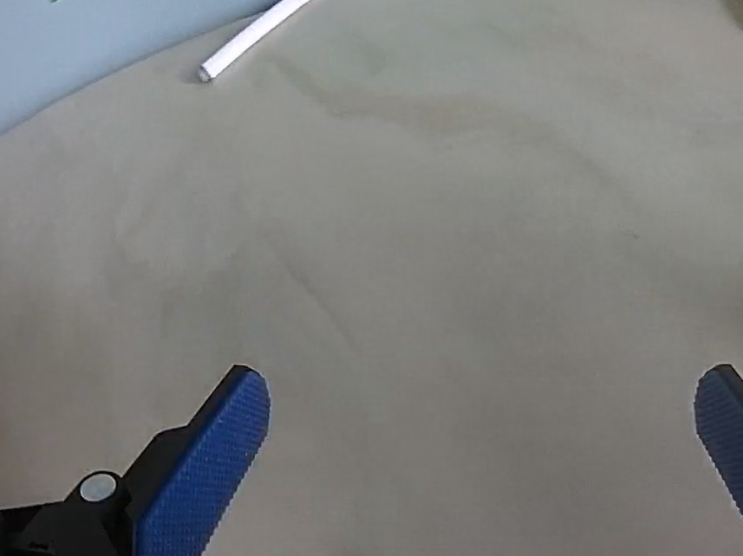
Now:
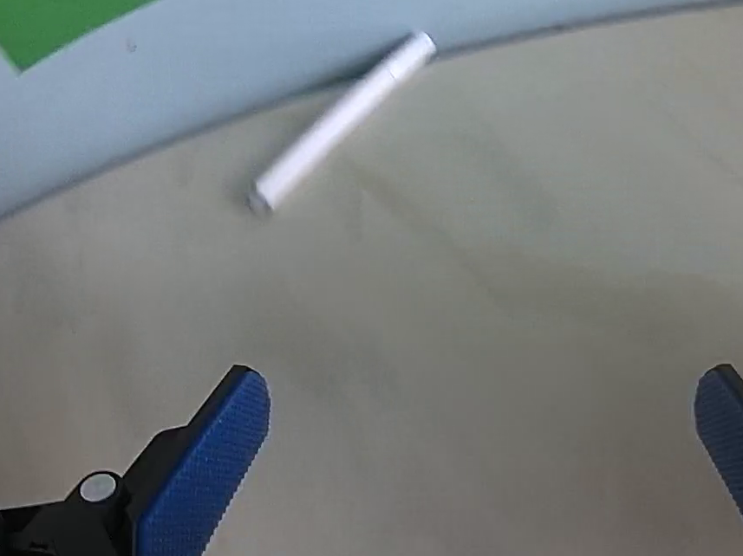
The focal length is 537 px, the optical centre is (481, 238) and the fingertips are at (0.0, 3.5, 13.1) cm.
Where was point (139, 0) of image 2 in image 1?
out of view
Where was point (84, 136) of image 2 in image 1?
[91, 49]
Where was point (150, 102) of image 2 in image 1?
[138, 24]
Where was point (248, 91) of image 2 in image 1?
[204, 15]
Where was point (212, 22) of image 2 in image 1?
out of view
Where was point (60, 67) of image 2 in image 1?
out of view
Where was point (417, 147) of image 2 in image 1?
[317, 47]
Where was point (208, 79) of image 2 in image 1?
[178, 6]
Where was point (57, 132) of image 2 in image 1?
[72, 46]
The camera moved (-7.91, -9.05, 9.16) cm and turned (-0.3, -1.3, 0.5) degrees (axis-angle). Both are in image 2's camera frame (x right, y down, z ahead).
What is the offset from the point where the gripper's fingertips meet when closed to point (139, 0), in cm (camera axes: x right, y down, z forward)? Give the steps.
Match in image 1: out of view, so can't triangulate
Estimated depth ≈ 18.5 cm
Right of the camera ≈ -15.2 cm
Down from the camera ≈ -10.5 cm
From the fingertips = (right, down, depth) - fingertips = (-15.2, -10.5, 18.5) - (0.0, 3.5, 13.1) = (-15.2, -14.0, 5.4) cm
Between the fingers? no
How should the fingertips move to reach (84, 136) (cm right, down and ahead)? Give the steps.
Match in image 1: (91, 49)
Lens distortion: too large to triangulate
Estimated depth ≈ 23.5 cm
Right of the camera ≈ -22.1 cm
Down from the camera ≈ -5.7 cm
From the fingertips = (right, down, depth) - fingertips = (-22.1, -5.7, 23.5) - (0.0, 3.5, 13.1) = (-22.1, -9.2, 10.4) cm
Between the fingers? no
